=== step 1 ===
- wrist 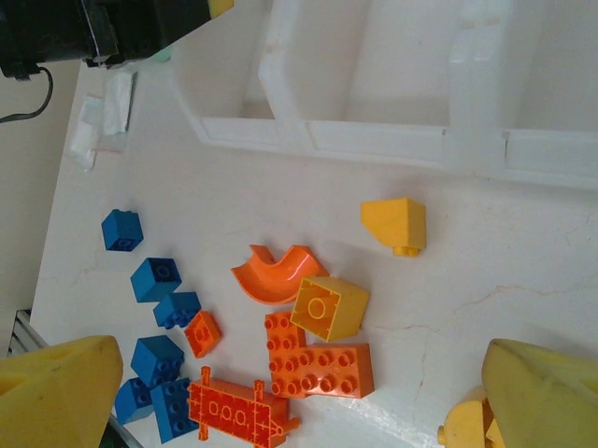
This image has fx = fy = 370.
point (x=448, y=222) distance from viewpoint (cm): 23
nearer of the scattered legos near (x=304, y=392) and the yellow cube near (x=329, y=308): yellow cube
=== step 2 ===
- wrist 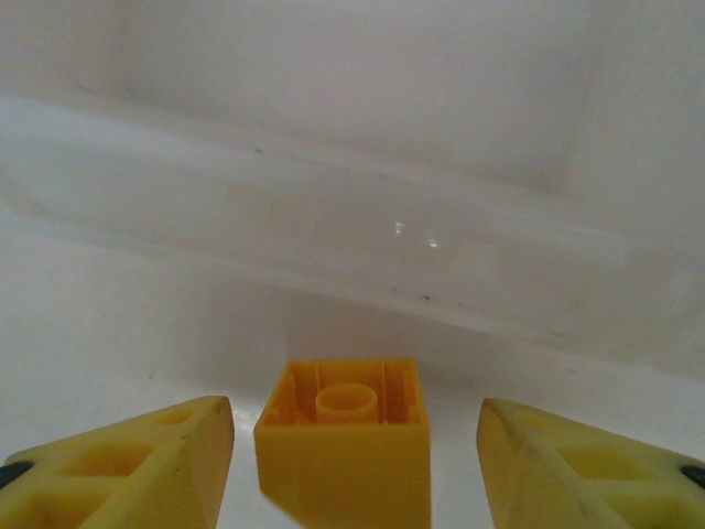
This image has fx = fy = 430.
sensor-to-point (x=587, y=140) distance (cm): 9
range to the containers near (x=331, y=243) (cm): 10
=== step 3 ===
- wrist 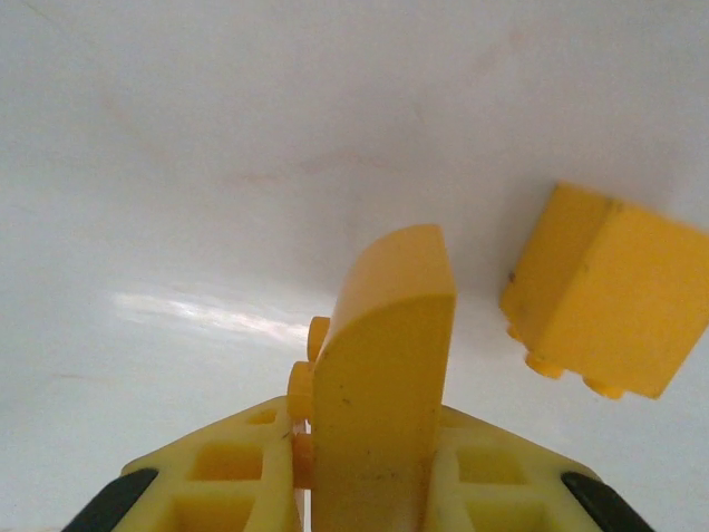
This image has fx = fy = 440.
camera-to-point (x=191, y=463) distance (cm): 7
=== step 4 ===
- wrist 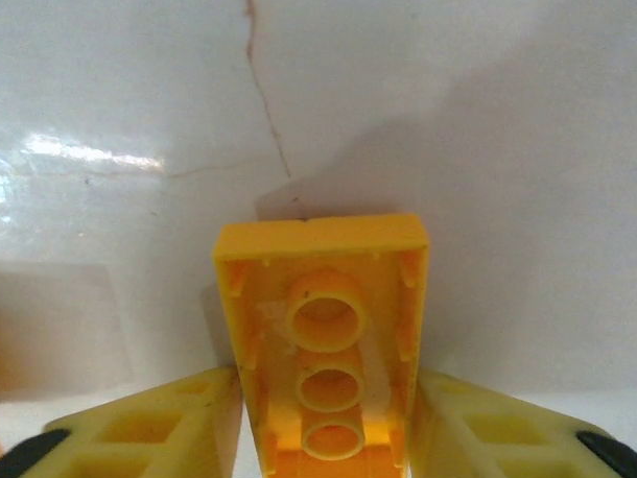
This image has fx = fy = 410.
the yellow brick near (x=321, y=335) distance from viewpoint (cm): 7
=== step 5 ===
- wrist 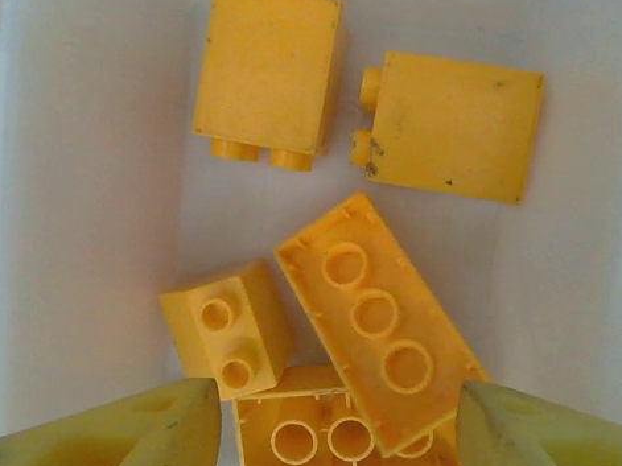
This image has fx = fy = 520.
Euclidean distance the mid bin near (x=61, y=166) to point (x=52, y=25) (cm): 3
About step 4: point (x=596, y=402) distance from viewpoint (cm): 10
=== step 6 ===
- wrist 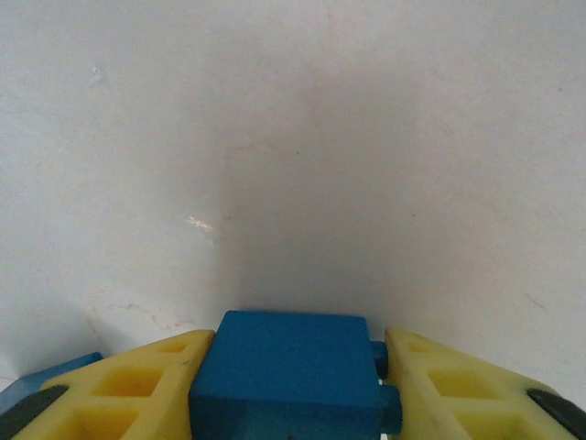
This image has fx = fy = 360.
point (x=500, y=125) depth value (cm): 8
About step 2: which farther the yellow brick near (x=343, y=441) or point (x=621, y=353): point (x=621, y=353)
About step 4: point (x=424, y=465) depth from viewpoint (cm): 8
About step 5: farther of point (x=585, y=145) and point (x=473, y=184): point (x=473, y=184)
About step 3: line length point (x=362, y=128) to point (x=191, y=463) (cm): 9
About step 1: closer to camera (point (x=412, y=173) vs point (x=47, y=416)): point (x=47, y=416)
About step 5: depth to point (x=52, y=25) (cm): 10
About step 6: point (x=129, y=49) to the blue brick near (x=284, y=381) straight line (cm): 9
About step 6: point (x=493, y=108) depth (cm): 8
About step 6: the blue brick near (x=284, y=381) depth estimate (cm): 7
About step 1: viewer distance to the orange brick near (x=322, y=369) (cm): 25
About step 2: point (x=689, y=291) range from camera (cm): 10
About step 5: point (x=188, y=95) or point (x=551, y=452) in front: point (x=551, y=452)
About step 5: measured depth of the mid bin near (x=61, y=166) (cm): 11
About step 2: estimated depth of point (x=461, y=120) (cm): 9
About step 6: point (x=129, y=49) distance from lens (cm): 9
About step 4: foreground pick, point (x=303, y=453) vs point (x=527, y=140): point (x=527, y=140)
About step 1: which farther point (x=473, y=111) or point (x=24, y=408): point (x=473, y=111)
